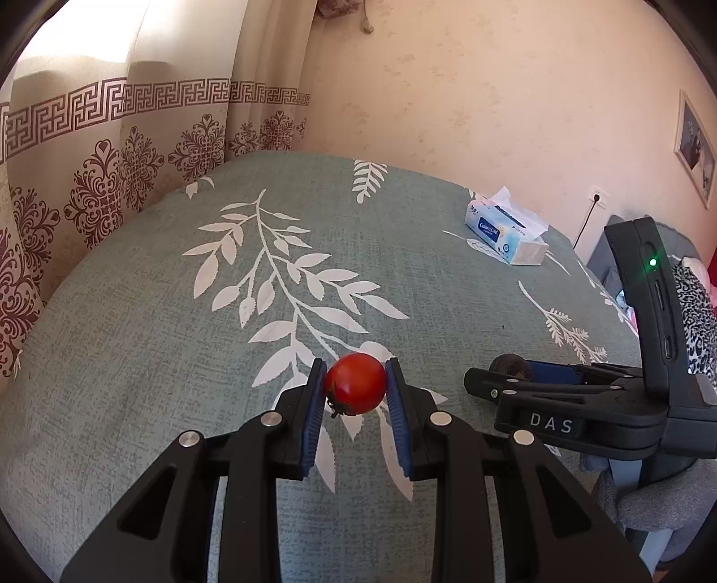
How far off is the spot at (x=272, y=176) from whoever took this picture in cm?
40.9 centimetres

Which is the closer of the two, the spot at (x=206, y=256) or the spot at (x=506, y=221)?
The spot at (x=206, y=256)

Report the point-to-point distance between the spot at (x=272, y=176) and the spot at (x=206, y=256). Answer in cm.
24.3 centimetres

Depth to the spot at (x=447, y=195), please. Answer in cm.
48.2 centimetres

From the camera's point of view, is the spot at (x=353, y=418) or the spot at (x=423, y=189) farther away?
The spot at (x=423, y=189)

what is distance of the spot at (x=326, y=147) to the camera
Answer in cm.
102.6 centimetres

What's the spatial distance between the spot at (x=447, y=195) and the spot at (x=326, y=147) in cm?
74.9 centimetres

